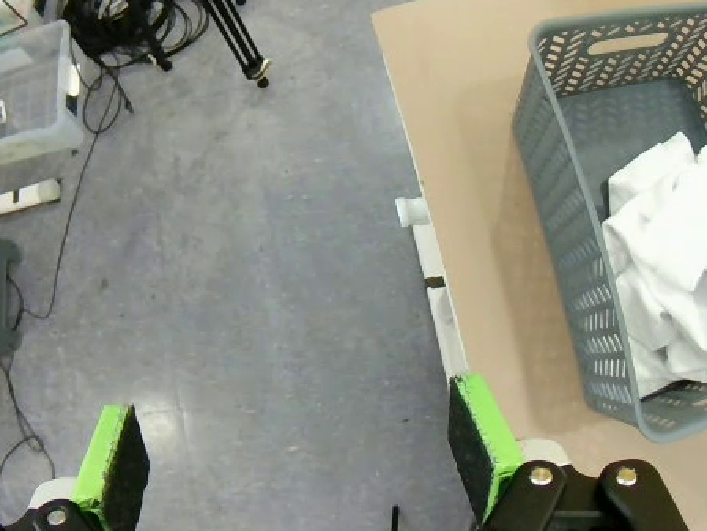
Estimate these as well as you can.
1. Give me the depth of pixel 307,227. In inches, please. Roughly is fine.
roughly 55 in
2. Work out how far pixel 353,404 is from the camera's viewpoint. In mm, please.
roughly 1315 mm
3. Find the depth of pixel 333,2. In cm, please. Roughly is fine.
roughly 151 cm
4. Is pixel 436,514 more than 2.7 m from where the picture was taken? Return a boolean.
false
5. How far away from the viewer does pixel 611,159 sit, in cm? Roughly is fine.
roughly 48 cm
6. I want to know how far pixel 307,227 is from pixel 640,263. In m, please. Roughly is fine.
roughly 1.07 m
